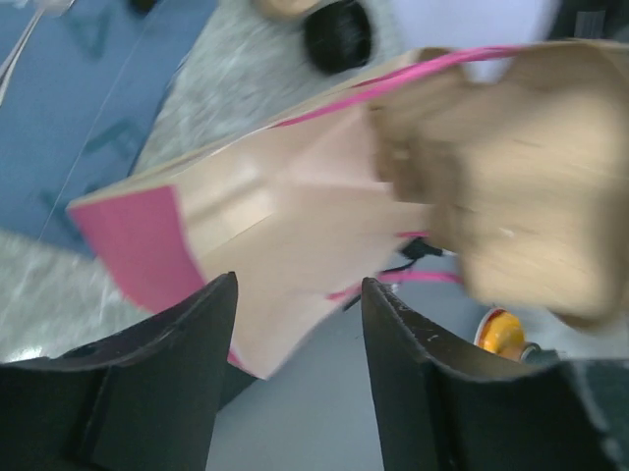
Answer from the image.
<question>Depth to the point at (22, 153), please. Measure in inches.</question>
<answer>About 13.6 inches.</answer>
<question>What's the distance to the point at (118, 416) from the camera position (inches)?</question>
<answer>About 2.5 inches.</answer>
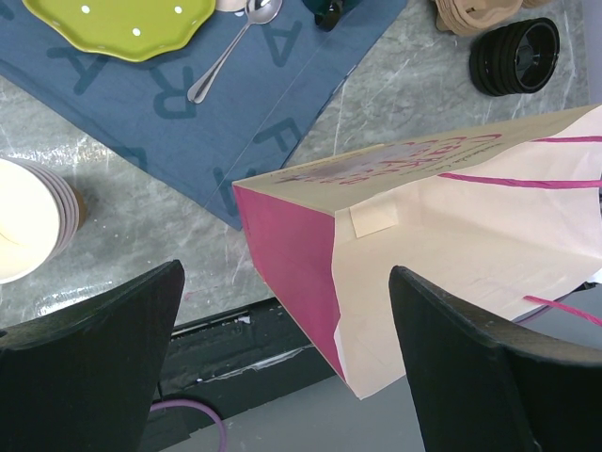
<question>Depth to the point at (20, 312), please. Measure in inches.</question>
<answer>About 14.9 inches.</answer>
<question>What's the distance to the point at (530, 69) from the camera position (inches)?</question>
<answer>About 19.6 inches.</answer>
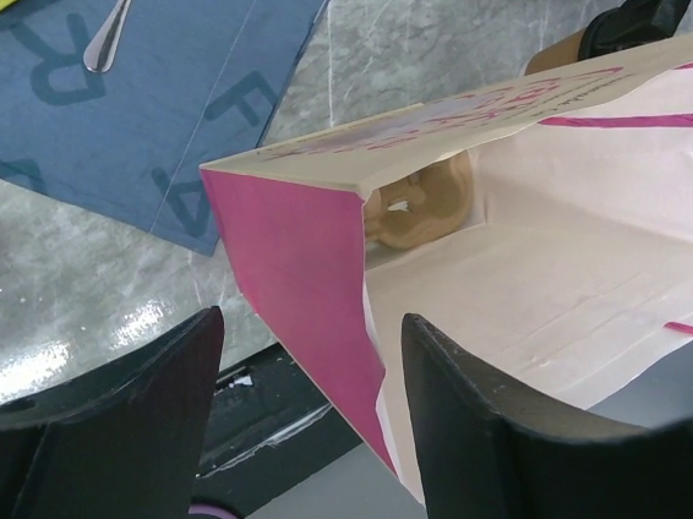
<question>Depth to the point at (425, 29), please. Measure in inches.</question>
<answer>About 17.0 inches.</answer>
<question>What's the distance to the point at (96, 364) from the camera position (inches)?</question>
<answer>About 14.0 inches.</answer>
